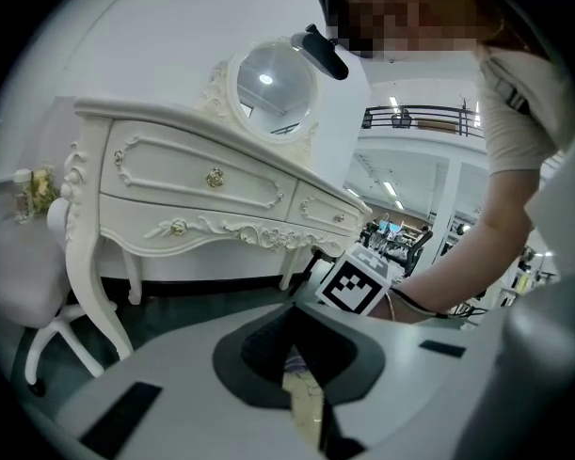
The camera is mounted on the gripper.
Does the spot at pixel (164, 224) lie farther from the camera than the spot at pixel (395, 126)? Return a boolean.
false
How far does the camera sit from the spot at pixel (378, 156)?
271.4 cm
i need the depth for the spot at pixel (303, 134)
71.4 cm
